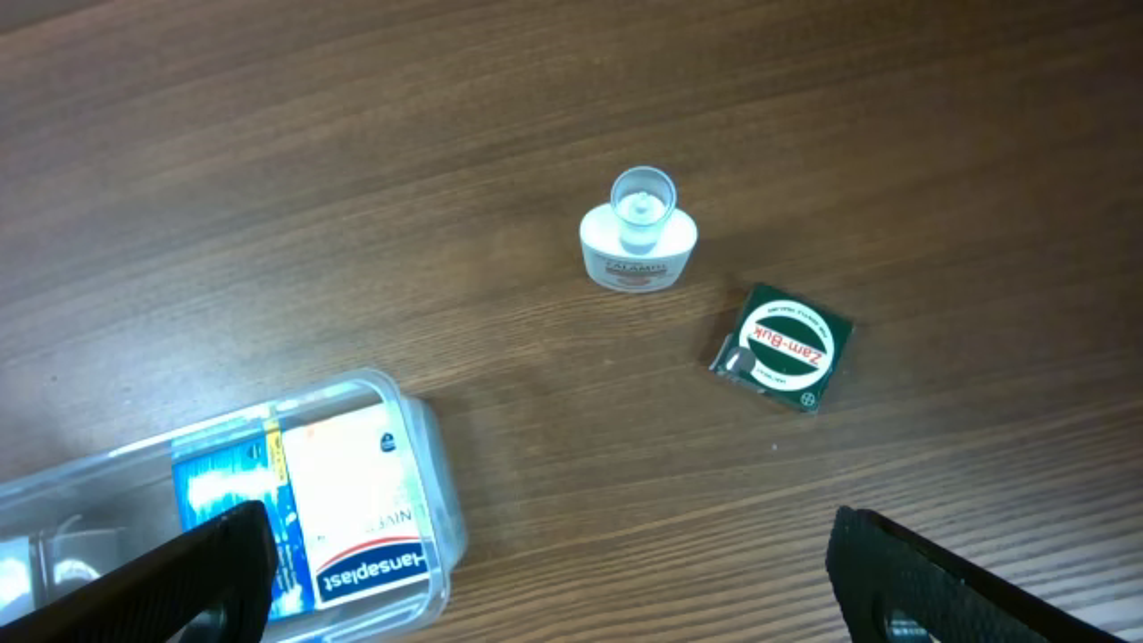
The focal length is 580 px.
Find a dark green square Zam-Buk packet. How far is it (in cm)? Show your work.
Position in the image: (779, 356)
Opposite edges: (736, 327), (832, 369)
Span in the image = √((832 - 736)² + (369 - 327)²) = 105 px
Actual span ≈ 6.2 cm
Distance = focal length · actual span / span in the image = 580 · 6.2 / 105 = 34.2 cm
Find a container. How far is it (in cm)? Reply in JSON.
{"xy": [100, 508], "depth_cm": 40.4}
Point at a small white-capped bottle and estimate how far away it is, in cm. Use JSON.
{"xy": [636, 231], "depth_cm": 28.5}
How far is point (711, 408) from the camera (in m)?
0.38
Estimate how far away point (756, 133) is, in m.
0.41
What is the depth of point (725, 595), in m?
0.36
